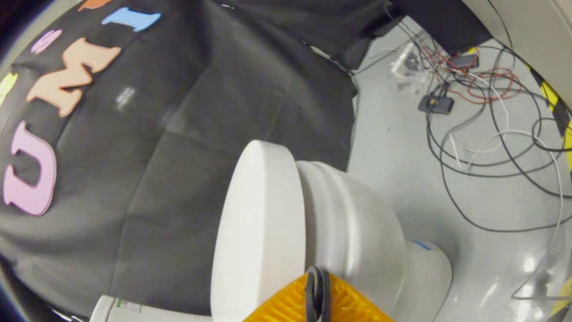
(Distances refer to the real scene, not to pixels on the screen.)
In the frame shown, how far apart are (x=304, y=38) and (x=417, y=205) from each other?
0.996m

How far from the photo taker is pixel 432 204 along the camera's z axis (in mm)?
465

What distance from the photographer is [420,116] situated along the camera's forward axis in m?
0.609

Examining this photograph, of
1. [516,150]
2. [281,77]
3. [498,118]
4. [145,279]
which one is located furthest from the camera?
[281,77]

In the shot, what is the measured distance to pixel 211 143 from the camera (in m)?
0.767

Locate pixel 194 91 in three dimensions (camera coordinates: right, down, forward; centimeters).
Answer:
(-33.6, -29.5, 78.2)

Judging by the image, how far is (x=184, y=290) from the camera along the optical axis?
59.2cm

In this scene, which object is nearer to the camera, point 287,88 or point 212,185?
point 212,185

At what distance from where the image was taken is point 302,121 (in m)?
0.932

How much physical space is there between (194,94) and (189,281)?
719 millimetres

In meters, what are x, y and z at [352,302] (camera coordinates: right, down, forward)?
(0.031, 0.080, 0.093)

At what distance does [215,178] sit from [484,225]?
747 millimetres

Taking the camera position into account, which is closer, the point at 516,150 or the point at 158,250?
the point at 516,150

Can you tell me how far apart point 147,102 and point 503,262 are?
3.483 ft

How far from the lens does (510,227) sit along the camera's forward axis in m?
0.262

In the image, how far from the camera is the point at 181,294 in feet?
1.915

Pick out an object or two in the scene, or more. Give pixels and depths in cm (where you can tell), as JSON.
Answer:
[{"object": "black cloth wall", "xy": [179, 134], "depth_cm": 72.5}, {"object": "toilet lid", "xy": [258, 235]}, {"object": "grey floor", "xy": [402, 163], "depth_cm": 61.9}]

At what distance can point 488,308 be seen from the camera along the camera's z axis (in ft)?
0.700
